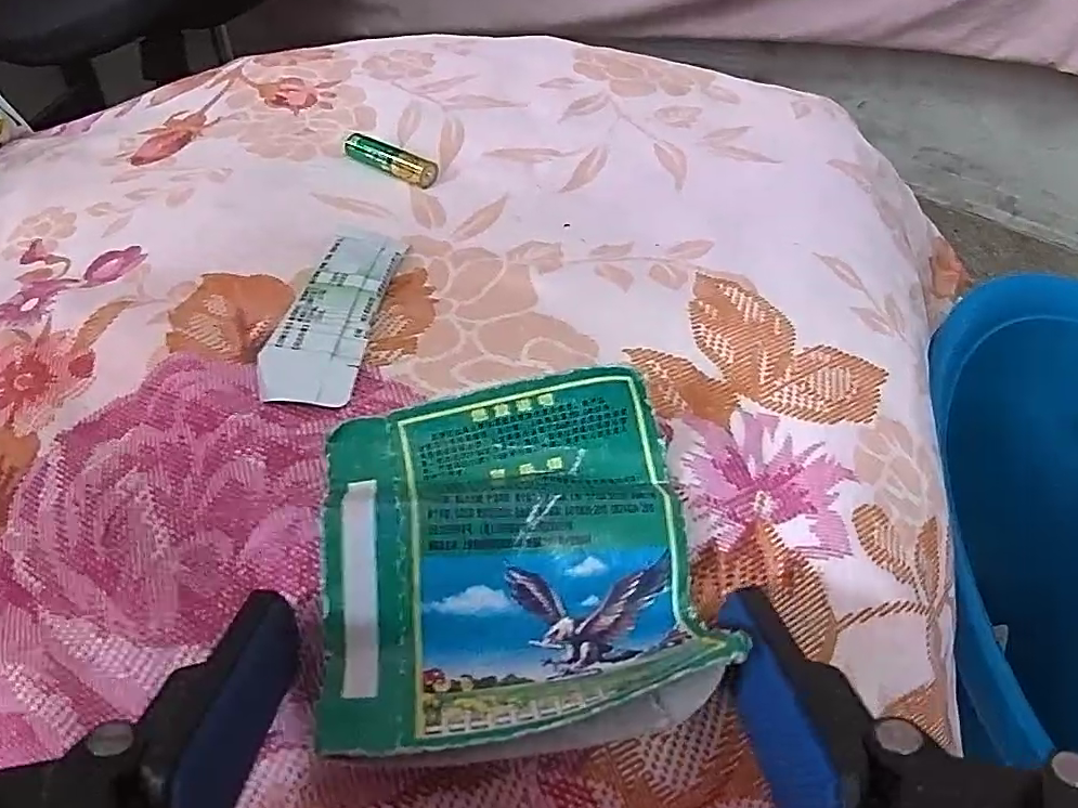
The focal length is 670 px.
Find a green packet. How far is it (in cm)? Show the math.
Pixel: (507, 586)
Edges: (325, 605), (683, 522)
Size in the image = sqrt((683 - 325)**2 + (605 - 522)**2) = 367 px
Real size ~ 6.8 cm
Depth = focal length * real size / size in the image = 670 * 6.8 / 367 = 12.4 cm
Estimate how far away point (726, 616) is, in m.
0.106
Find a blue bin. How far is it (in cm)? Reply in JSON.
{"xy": [1066, 395], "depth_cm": 25.5}
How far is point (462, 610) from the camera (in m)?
0.111
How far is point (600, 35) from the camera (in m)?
0.889
